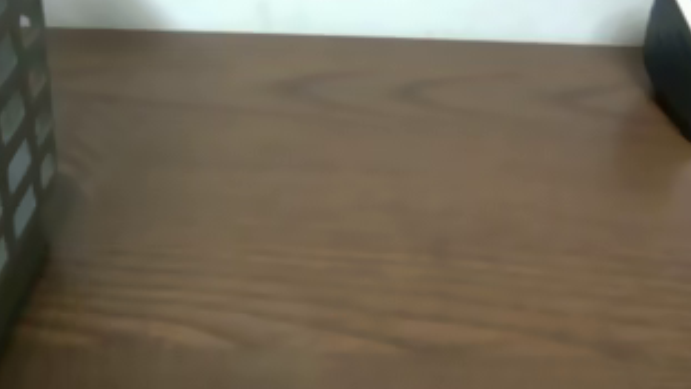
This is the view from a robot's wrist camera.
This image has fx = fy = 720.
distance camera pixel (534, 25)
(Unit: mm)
594 millimeters

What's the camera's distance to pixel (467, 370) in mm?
306 millimeters

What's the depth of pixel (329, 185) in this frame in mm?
417 millimeters

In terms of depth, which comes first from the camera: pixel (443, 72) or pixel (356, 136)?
pixel (356, 136)

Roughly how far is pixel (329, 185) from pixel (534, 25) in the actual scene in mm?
274 millimeters

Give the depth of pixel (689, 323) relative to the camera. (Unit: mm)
335 millimeters

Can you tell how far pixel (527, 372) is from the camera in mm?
306 millimeters

